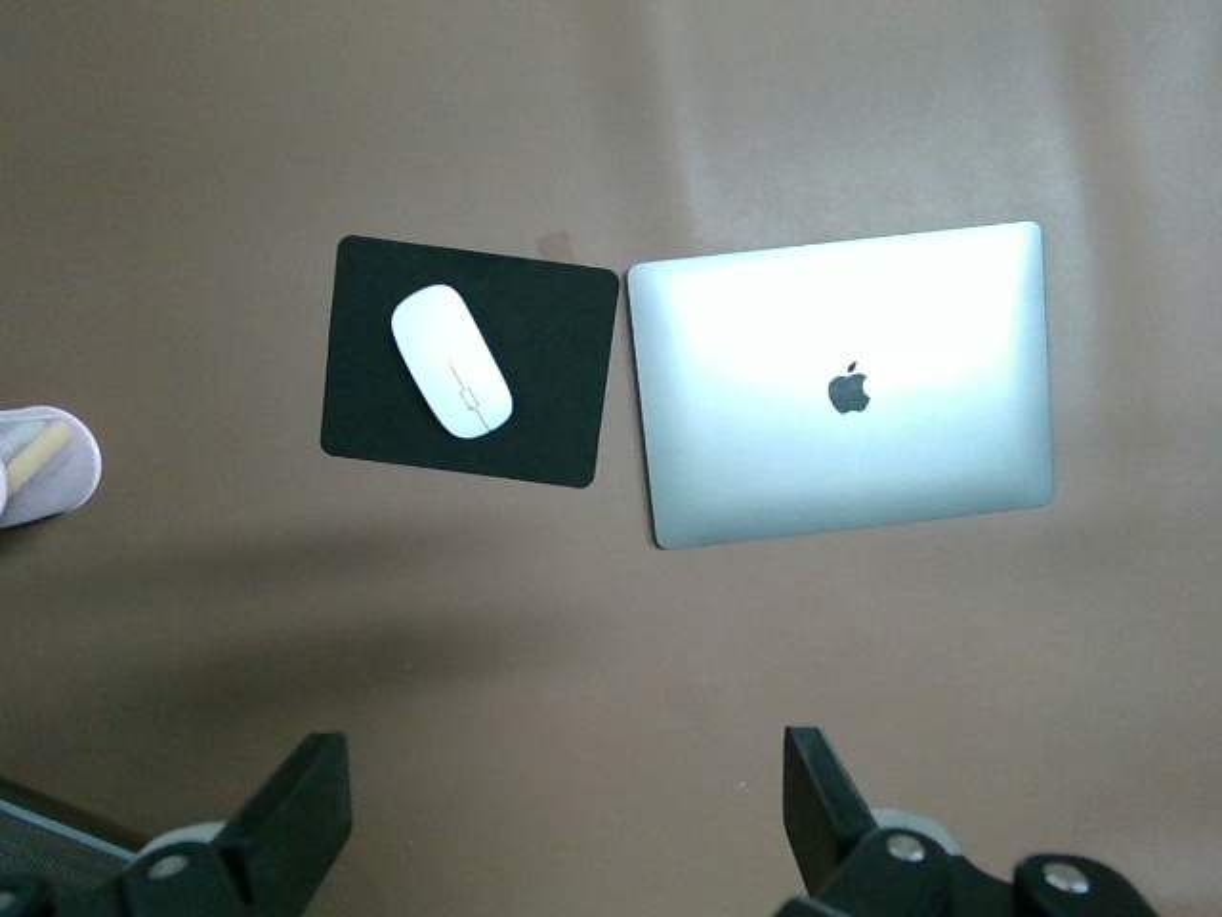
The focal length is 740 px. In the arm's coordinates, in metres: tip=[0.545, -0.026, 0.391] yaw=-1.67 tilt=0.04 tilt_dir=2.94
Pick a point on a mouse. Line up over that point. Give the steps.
Mouse: at (443, 348)
Where the gripper would land: (606, 481)
Gap right in the picture ≈ -0.111 m
Gap up in the picture ≈ 0.099 m
Picture right, in the arm's axes = (cos(yaw), sin(yaw)) = (cos(-1.67), sin(-1.67)) = (-0.099, -0.995)
Picture up, in the arm's axes = (-sin(yaw), cos(yaw)) = (0.995, -0.099)
Move = gap right * picture right + gap up * picture up = -0.111 * (-0.099, -0.995) + 0.099 * (0.995, -0.099) = (0.109, 0.101) m
Goal = tip + move = (0.545, -0.026) + (0.109, 0.101) = (0.654, 0.075) m
Distance to move = sqrt(0.109^2 + 0.101^2) = 0.149 m
Lined up before moving (within 0.02 m)? 0.149 >= 0.02, so no
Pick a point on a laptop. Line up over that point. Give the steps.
Laptop: at (833, 386)
Where the gripper would land: (606, 481)
Gap right in the picture ≈ 0.169 m
Gap up in the picture ≈ 0.067 m
Picture right, in the arm's axes = (cos(yaw), sin(yaw)) = (cos(-1.67), sin(-1.67)) = (-0.099, -0.995)
Picture up, in the arm's axes = (-sin(yaw), cos(yaw)) = (0.995, -0.099)
Move = gap right * picture right + gap up * picture up = 0.169 * (-0.099, -0.995) + 0.067 * (0.995, -0.099) = (0.050, -0.175) m
Goal = tip + move = (0.545, -0.026) + (0.050, -0.175) = (0.595, -0.201) m
Distance to move = sqrt(0.050^2 + (-0.175)^2) = 0.182 m
Lined up before moving (within 0.02 m)? 0.182 >= 0.02, so no
